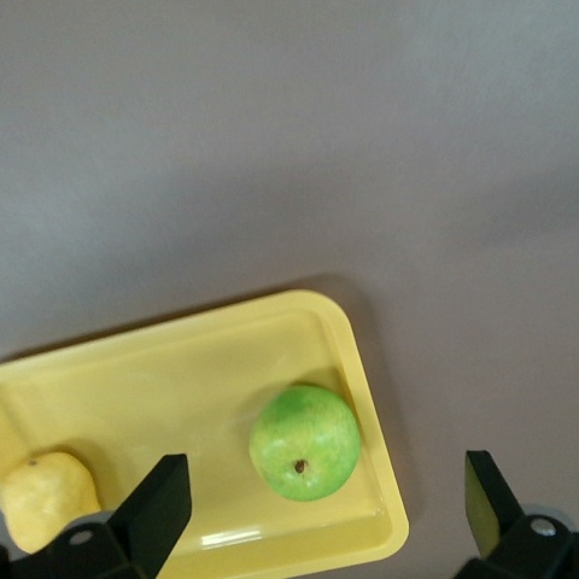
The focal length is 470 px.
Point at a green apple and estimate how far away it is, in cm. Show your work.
Position in the image: (305, 439)
Endpoints: (268, 482), (345, 404)
Size in pixels = sqrt((345 - 268)^2 + (482 - 404)^2) = 110 px
Actual size: about 7.8 cm
Depth = focal length * actual size / size in pixels = 470 * 7.8 / 110 = 33.3 cm
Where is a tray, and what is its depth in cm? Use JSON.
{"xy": [121, 401], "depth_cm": 38.7}
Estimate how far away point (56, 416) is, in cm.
39.0
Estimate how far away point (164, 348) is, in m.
0.37
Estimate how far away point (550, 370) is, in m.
0.38
